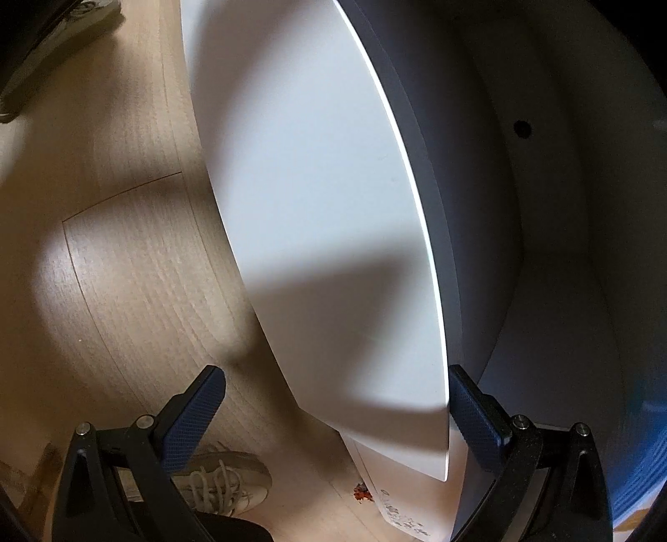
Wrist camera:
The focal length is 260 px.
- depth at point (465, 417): 8 centimeters
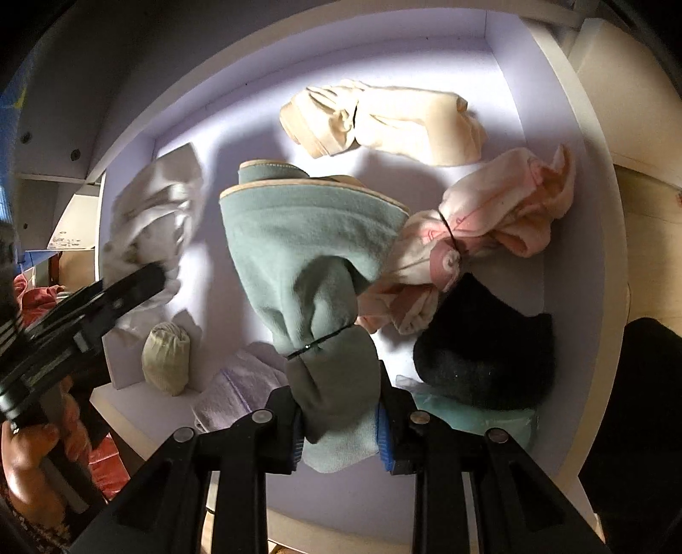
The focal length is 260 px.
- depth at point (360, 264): 9 centimeters
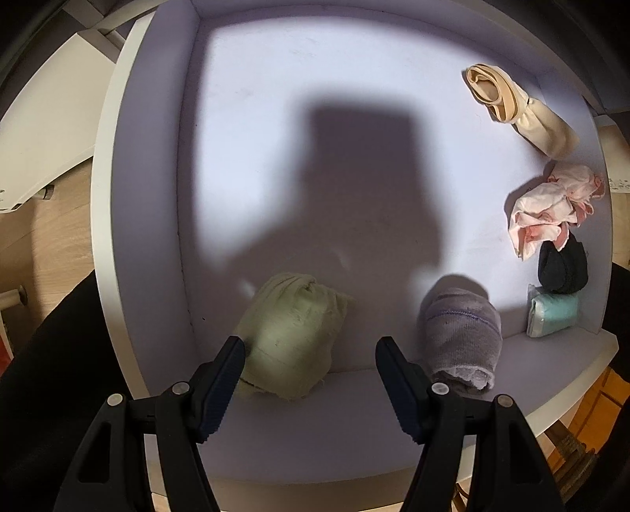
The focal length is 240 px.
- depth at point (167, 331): 14 centimeters
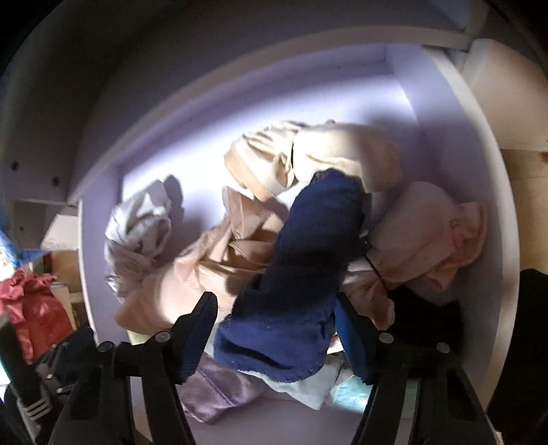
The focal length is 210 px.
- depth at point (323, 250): 12 centimeters
